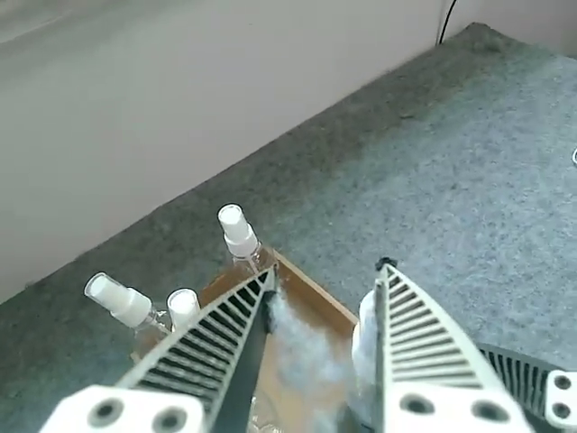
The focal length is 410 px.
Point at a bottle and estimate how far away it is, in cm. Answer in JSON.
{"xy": [183, 304], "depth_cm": 24.1}
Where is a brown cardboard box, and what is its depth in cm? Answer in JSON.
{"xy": [313, 304], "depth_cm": 37.5}
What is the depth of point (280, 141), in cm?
55.0
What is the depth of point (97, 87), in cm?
38.5
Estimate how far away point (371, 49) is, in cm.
56.6
